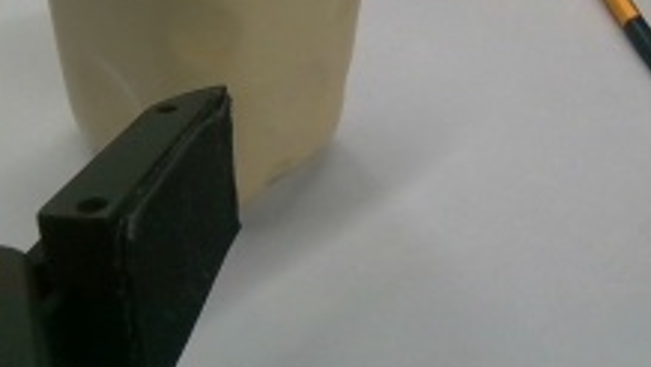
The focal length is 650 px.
Along the viewing direction, how far away is the spot at pixel x=270, y=93?

From the lens, the spot at pixel x=270, y=93 is about 21.1 centimetres away.

Work out how far the spot at pixel x=162, y=287 is from the camera's viewpoint.

From where the picture was taken, the spot at pixel x=162, y=287 is about 8.0 centimetres away.

which of the spot at pixel x=622, y=258 and the spot at pixel x=506, y=141 does the camera see from farther away

Measured from the camera, the farther of the spot at pixel x=622, y=258 and the spot at pixel x=506, y=141 is the spot at pixel x=506, y=141.

In three-dimensional space, how far apart are the spot at pixel x=162, y=287 and the spot at pixel x=270, y=93?

The distance from the spot at pixel x=162, y=287 to the spot at pixel x=270, y=93 is 13.7 centimetres.

Which is farther away in this picture, the spot at pixel x=449, y=252 or the spot at pixel x=324, y=359?

Ranking the spot at pixel x=449, y=252 and the spot at pixel x=324, y=359 by depth, the farther comes out as the spot at pixel x=449, y=252.

The spot at pixel x=628, y=156 — depth?

Looking through the camera, the spot at pixel x=628, y=156 is about 29.0 centimetres away.

Can you measure the spot at pixel x=449, y=252 to the spot at pixel x=628, y=156?

The segment joining the spot at pixel x=449, y=252 and the spot at pixel x=628, y=156 has a length of 11.2 centimetres.

